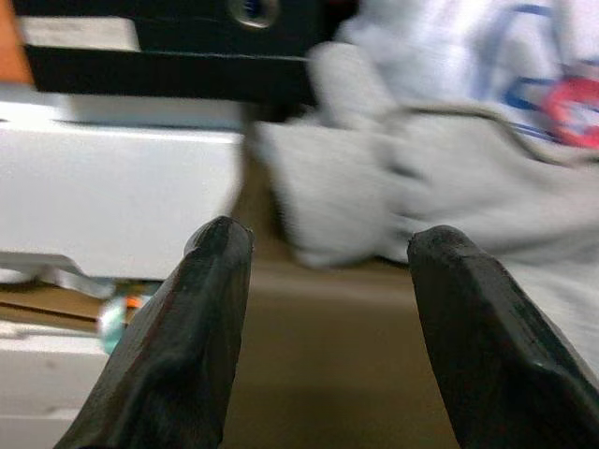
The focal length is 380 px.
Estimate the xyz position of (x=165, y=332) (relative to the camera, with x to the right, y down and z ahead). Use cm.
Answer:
(-2.0, 1.7, 5.7)

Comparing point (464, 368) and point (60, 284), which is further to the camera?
point (60, 284)

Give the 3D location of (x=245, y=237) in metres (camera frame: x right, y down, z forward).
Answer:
(-0.013, 0.004, 0.093)

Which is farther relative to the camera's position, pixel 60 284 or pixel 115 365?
pixel 60 284

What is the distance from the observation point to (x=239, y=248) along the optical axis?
0.08m

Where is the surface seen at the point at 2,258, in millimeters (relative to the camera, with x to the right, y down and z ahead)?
(-344, 44, 438)

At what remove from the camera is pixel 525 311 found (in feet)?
0.20

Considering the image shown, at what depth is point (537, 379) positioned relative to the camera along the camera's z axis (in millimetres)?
56

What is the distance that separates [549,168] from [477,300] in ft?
0.64

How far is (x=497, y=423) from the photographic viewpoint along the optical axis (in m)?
0.06

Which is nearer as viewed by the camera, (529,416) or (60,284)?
(529,416)

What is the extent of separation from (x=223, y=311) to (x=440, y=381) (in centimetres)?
5.1

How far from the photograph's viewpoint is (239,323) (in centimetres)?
8.1

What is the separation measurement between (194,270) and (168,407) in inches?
0.89

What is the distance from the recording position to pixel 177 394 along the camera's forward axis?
0.06 m

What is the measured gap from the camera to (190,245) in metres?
0.08

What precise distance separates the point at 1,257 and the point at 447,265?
0.52m

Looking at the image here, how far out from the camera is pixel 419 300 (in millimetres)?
96

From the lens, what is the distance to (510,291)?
66mm

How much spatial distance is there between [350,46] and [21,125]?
335mm
